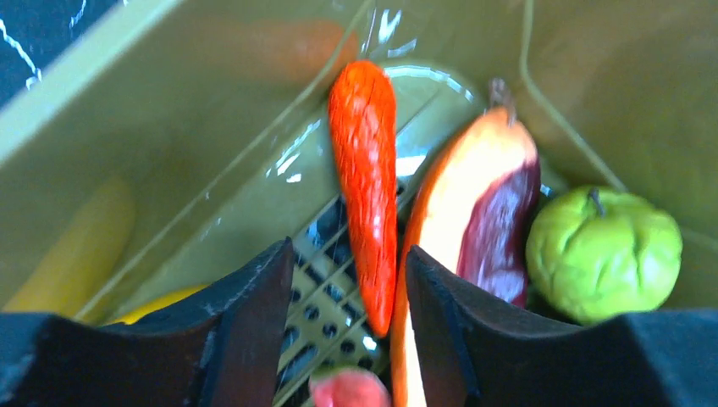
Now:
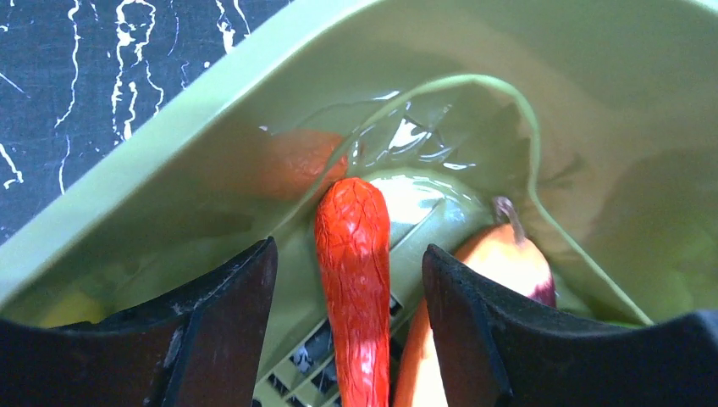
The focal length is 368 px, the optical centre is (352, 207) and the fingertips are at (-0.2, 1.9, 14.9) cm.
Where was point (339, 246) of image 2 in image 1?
[352, 122]
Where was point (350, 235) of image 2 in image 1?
[361, 112]
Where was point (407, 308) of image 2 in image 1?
[410, 189]
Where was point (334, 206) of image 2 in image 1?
[347, 84]
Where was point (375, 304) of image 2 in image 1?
[384, 171]
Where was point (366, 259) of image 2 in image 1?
[375, 134]
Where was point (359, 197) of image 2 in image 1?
[369, 77]
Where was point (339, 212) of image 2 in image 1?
[352, 89]
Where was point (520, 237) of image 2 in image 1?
[511, 118]
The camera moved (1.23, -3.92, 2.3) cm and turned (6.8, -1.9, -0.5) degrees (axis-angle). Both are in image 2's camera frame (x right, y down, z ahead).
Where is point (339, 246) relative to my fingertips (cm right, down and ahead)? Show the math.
In image 1: (352, 122)
Lens distortion: small
Without the rotation = (352, 122) rotated by (-6.8, 1.9, 0.5) degrees = (365, 167)
Disparity in y = 167 - 246 = -79 px
Pixels from centre = 167 - 207 = -40 px
Depth = (focal length · move down - pixels from centre · move ahead) / disparity = (368 · (-3.92) - (-40) · 2.3) / (-79) = (-1442.56 - (-92)) / (-79) = -1350.56 / (-79) = 17.1 cm
Right of the camera = (x - centre x) · depth / focal length = (339 - 352) · 17.1 / 368 = -0.6 cm
Down from the camera = (y - centre y) · depth / focal length = (246 - 207) · 17.1 / 368 = 1.8 cm
From the fingertips = (right, down, depth) - fingertips = (-0.6, 1.8, 17.1) - (-0.2, 1.9, 14.9) = (-0.4, -0.1, 2.2) cm
Between the fingers? maybe
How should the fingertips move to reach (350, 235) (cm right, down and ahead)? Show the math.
In image 1: (361, 112)
Lens distortion: small
Without the rotation = (361, 112) rotated by (-6.8, 1.9, 0.5) degrees = (374, 157)
Disparity in y = 157 - 235 = -78 px
Pixels from centre = 157 - 207 = -50 px
Depth = (focal length · move down - pixels from centre · move ahead) / disparity = (368 · (-3.92) - (-50) · 2.3) / (-78) = (-1442.56 - (-115)) / (-78) = -1327.56 / (-78) = 17.0 cm
Right of the camera = (x - centre x) · depth / focal length = (350 - 352) · 17.0 / 368 = -0.1 cm
Down from the camera = (y - centre y) · depth / focal length = (235 - 207) · 17.0 / 368 = 1.3 cm
From the fingertips = (right, down, depth) - fingertips = (-0.1, 1.3, 17.0) - (-0.2, 1.9, 14.9) = (0.1, -0.6, 2.1) cm
Between the fingers? no
